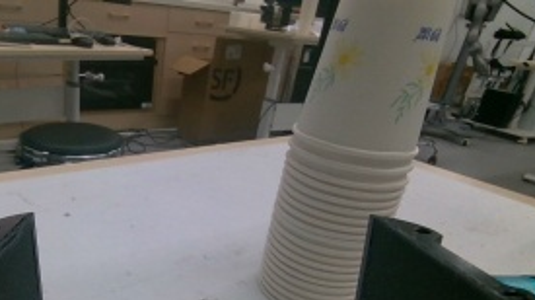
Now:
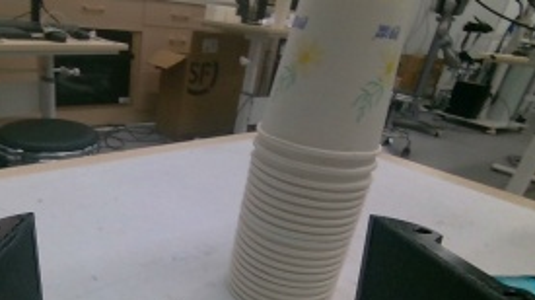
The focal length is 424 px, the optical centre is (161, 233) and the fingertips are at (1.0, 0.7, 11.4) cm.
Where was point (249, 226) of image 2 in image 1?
[284, 226]
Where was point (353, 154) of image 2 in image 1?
[390, 155]
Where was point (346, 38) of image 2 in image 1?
[386, 39]
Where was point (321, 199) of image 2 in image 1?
[358, 199]
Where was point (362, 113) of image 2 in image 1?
[401, 114]
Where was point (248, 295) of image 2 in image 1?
[279, 293]
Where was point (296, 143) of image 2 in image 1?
[333, 143]
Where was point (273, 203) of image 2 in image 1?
[309, 203]
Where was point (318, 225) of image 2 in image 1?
[355, 224]
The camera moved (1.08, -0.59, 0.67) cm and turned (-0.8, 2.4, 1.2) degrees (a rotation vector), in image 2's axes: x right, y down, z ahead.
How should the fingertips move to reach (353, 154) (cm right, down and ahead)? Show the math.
Match in image 1: (390, 155)
Lens distortion: small, but the parallax is too slight for a reliable depth
Estimated depth ≈ 22.2 cm
Right of the camera = (x - centre x) × depth / focal length = (353 - 161) × 22.2 / 424 = 10.1 cm
Down from the camera = (y - centre y) × depth / focal length = (154 - 233) × 22.2 / 424 = -4.1 cm
Offset = (right, down, depth) - fingertips = (10.1, -4.1, 22.2) - (1.0, 0.7, 11.4) = (9.1, -4.8, 10.8) cm
Would the fingertips close on that exact spot? no
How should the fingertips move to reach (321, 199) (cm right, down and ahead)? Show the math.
Match in image 1: (358, 199)
Lens distortion: small
With the camera's turn undone = (358, 199) rotated by (0.8, -2.4, -1.2) degrees = (336, 190)
Shift in x = 336 - 321 = 15 px
Pixels from centre = 336 - 161 = 175 px
Depth = (focal length × move right - pixels from centre × move ahead) / shift = (424 × 1.08 - 175 × 0.67) / 15 = (457.92 - 117.25) / 15 = 340.67 / 15 = 22.7 cm
Right of the camera = (x - centre x) × depth / focal length = (321 - 161) × 22.7 / 424 = 8.6 cm
Down from the camera = (y - centre y) × depth / focal length = (199 - 233) × 22.7 / 424 = -1.8 cm
Offset = (right, down, depth) - fingertips = (8.6, -1.8, 22.7) - (1.0, 0.7, 11.4) = (7.6, -2.5, 11.3) cm
Would the fingertips close on that exact spot? no
